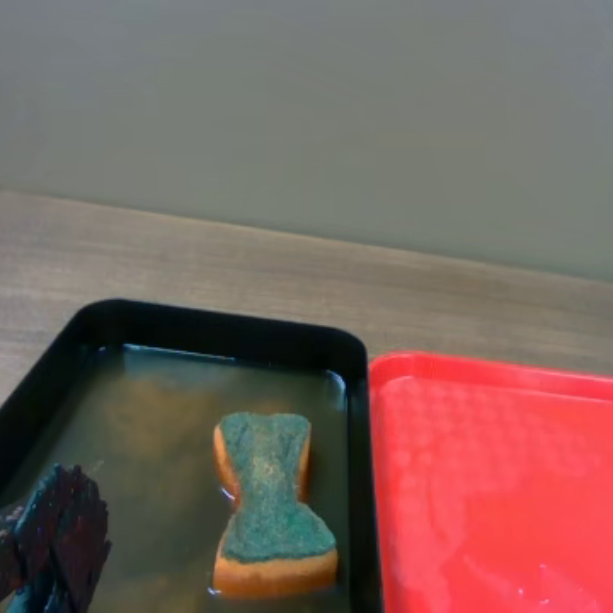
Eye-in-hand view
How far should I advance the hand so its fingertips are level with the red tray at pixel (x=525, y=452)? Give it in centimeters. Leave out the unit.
21.8
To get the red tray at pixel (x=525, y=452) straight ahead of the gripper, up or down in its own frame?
down
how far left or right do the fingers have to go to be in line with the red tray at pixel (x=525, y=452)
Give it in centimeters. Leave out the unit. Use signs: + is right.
9.9
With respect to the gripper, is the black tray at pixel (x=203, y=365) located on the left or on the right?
left
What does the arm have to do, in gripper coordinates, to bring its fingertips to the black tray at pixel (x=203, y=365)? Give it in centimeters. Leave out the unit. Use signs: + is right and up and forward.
(-11.9, -13.0, 25.2)
